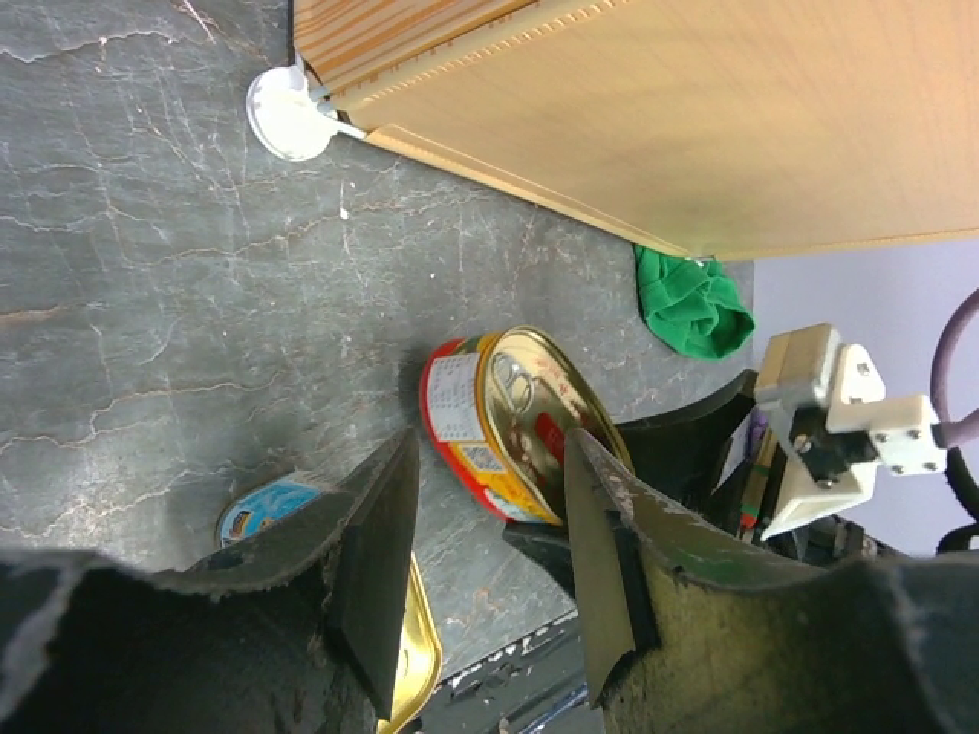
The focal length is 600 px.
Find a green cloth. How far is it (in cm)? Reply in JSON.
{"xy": [692, 306], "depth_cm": 52.3}
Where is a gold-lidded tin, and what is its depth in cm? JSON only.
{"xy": [505, 396], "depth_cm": 27.3}
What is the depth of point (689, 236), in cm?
45.0
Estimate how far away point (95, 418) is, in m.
0.19
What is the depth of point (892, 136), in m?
0.25
